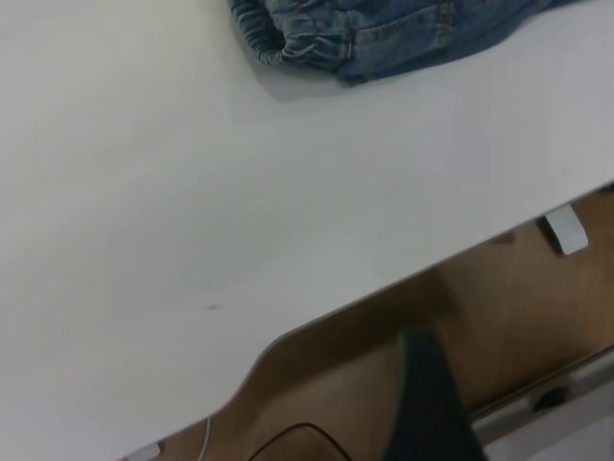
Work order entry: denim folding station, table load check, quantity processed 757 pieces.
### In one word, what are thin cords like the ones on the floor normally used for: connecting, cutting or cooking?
Connecting

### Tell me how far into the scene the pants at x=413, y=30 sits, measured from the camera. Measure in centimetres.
44.3 cm.

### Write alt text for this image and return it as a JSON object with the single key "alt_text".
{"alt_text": "A crumpled piece of blue denim at the top of a white tabletop, with a brown floor visible past the table's edge."}

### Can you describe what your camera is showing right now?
A piece of blue denim, probably clothing, lies at the top of a smooth white tabletop that takes up most of the view. Beyond the table's edge there is a brown floor with some thin cables on it, and a blurry dark shape is near the bottom.

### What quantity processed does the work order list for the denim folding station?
757 pieces

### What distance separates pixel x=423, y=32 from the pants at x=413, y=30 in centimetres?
0.8 cm.

